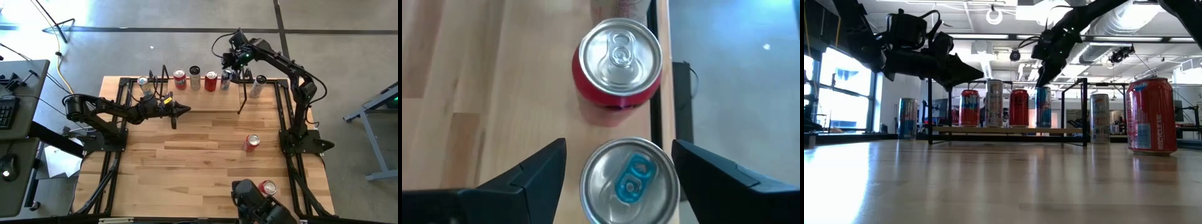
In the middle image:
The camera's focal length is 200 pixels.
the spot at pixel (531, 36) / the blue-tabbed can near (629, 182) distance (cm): 24.2
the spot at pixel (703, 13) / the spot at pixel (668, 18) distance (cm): 128.6
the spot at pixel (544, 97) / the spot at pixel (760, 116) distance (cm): 140.7
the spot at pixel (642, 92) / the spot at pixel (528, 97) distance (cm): 17.0
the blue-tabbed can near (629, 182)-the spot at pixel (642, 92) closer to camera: blue-tabbed can near (629, 182)
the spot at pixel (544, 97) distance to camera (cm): 25.4
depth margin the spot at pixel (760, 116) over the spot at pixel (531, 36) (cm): 94.8
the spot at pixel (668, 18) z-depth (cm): 32.5
